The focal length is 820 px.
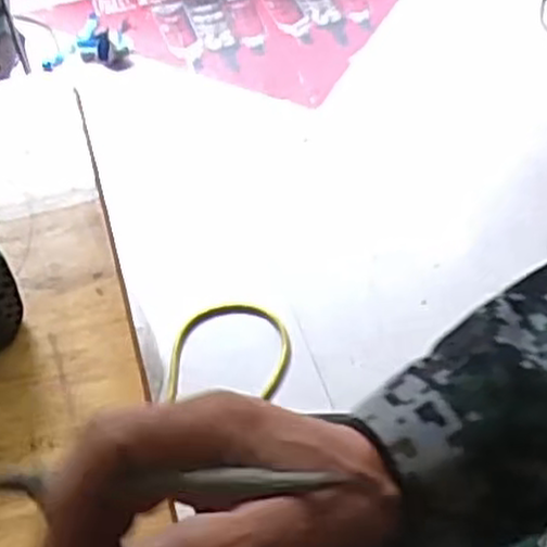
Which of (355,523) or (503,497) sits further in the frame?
(503,497)

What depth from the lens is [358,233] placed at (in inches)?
63.58

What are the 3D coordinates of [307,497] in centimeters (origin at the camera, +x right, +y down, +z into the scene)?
(1.2, 7.8, 28.1)

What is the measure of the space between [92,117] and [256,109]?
0.319 metres

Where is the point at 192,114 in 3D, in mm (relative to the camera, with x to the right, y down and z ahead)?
(-145, -283, 1479)

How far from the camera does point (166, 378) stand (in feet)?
3.471

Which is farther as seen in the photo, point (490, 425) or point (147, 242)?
point (147, 242)

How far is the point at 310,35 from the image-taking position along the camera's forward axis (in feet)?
5.064

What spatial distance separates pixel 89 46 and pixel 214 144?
0.936 ft

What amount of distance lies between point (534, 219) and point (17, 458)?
3.374 feet

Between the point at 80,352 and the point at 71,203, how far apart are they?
12.1 cm

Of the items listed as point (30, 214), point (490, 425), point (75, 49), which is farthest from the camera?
point (75, 49)

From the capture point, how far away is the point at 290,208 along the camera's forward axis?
60.97 inches

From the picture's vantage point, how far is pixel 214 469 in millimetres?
288

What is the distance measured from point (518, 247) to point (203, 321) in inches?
19.46

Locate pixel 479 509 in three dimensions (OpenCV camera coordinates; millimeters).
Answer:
(83, 95, 332)

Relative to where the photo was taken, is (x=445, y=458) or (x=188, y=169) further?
(x=188, y=169)

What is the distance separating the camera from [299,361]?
42.61 inches

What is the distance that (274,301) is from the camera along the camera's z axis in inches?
64.74

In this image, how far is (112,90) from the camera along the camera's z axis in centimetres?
149.7

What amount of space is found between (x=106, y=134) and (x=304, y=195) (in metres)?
0.386

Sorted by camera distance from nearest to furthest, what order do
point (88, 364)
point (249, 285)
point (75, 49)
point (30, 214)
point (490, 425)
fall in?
point (490, 425), point (88, 364), point (30, 214), point (75, 49), point (249, 285)

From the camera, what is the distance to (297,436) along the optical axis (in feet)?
0.996
